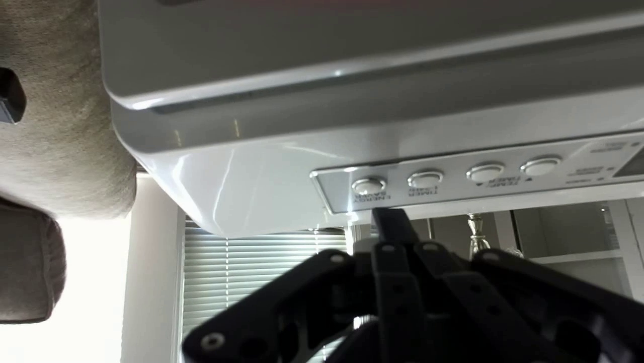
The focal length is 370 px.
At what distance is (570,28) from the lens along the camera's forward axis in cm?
10.9

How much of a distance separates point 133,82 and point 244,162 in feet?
0.164

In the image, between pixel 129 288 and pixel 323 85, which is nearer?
pixel 323 85

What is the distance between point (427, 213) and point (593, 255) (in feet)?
4.985

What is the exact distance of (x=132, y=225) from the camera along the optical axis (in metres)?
1.063

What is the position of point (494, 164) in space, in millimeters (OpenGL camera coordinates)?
(73, 9, -159)

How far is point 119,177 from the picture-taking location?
2.140ft

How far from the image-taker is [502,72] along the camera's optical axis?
0.127m

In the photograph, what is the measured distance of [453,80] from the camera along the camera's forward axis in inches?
5.10

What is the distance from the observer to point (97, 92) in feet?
1.289

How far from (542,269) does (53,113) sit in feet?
1.419

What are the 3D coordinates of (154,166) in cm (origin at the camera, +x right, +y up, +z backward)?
(-7.3, 0.8, -15.9)

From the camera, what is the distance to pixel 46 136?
1.313ft

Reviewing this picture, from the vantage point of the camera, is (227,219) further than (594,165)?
Yes

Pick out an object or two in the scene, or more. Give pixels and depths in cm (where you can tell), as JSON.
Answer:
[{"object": "dark display", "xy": [634, 166]}, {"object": "panel", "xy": [335, 186], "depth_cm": 17.5}]

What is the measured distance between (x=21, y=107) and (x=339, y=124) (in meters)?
0.276

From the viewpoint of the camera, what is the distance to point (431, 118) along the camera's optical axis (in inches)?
5.17
